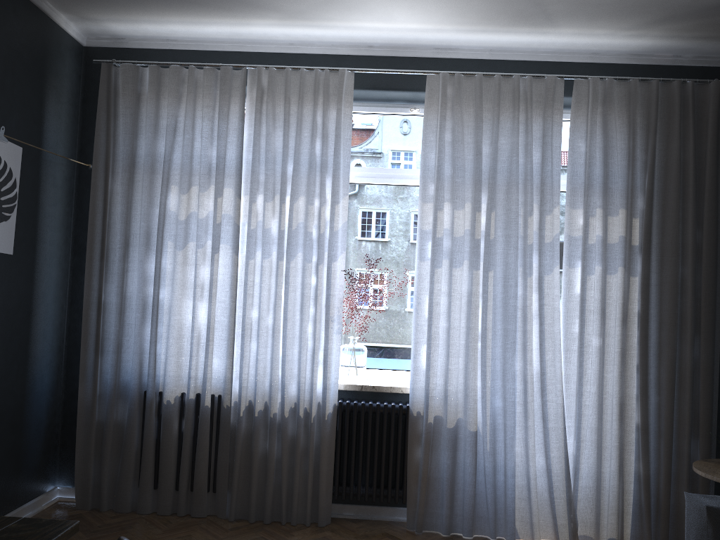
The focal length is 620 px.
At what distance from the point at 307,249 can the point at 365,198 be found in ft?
2.19

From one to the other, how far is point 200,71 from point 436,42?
58.9 inches

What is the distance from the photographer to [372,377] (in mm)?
4140

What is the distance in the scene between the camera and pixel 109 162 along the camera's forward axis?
388 centimetres

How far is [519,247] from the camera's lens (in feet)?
12.3

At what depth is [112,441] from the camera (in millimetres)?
3838

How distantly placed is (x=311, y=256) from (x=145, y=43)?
181cm

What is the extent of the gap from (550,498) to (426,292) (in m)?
1.40

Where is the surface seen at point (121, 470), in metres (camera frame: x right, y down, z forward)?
(-1.46, 1.16, 3.80)

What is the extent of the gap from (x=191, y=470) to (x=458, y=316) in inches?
74.1

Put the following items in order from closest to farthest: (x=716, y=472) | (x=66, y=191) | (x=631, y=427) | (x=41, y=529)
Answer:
(x=41, y=529) < (x=716, y=472) < (x=631, y=427) < (x=66, y=191)

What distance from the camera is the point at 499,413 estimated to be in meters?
3.73

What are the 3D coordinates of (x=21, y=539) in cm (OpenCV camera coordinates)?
(-84, 65, 155)

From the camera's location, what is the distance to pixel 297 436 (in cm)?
373

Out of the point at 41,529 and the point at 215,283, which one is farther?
the point at 215,283

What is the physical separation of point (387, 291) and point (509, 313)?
0.86 metres

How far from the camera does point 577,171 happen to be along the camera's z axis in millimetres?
3775

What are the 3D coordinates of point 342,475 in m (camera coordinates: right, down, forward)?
(-0.10, 1.19, 3.78)

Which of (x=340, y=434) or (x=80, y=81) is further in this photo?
(x=80, y=81)

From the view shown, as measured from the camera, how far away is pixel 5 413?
135 inches

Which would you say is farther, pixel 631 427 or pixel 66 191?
pixel 66 191

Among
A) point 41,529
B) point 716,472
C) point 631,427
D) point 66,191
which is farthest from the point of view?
point 66,191

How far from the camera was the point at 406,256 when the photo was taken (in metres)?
4.18
